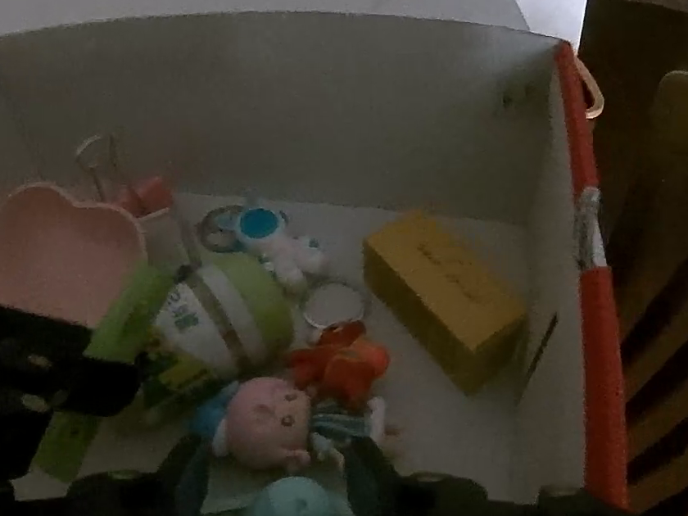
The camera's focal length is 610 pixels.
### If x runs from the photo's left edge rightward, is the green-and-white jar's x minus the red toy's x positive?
No.

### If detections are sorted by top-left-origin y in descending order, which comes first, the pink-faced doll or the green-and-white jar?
The pink-faced doll.

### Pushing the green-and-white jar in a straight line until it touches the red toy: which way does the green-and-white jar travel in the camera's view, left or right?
Right.

